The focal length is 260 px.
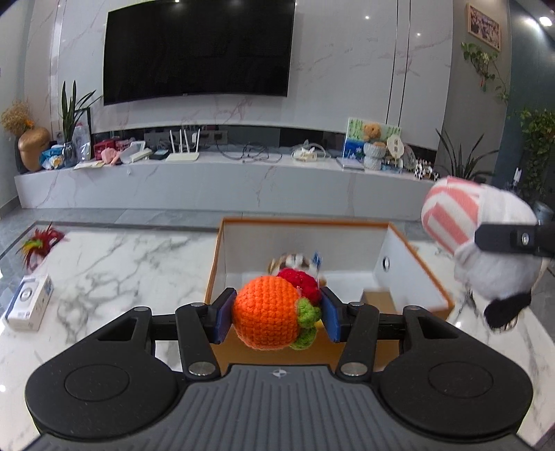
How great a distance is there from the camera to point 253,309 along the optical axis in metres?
0.118

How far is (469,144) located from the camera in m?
1.573

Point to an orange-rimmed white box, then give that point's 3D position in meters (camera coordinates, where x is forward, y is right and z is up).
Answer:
[413,274], at (0.353, 0.206, -0.065)

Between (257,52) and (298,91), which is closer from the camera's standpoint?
(257,52)

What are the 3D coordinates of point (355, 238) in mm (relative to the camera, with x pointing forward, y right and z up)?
(436, 133, -12)

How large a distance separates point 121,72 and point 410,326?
1783 mm

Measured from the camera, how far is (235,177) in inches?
56.26

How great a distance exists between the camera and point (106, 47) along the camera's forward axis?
40.37 inches

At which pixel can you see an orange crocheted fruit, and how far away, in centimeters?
[265, 314], 11.7 centimeters

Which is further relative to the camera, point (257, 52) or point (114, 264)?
point (257, 52)

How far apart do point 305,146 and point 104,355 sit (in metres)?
1.670

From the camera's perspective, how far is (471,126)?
1503 millimetres

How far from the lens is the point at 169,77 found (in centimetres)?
121.8

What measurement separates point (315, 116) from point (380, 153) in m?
0.465

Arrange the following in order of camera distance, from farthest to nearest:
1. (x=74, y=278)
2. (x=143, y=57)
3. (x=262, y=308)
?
(x=143, y=57) → (x=74, y=278) → (x=262, y=308)

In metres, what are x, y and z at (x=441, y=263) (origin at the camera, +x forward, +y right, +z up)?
(0.529, 0.391, -0.076)

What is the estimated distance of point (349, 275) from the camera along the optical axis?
0.472m

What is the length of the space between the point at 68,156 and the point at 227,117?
1166 mm

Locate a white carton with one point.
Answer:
[30,307]

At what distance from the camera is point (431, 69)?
1.297m

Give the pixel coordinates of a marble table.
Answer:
[114, 274]
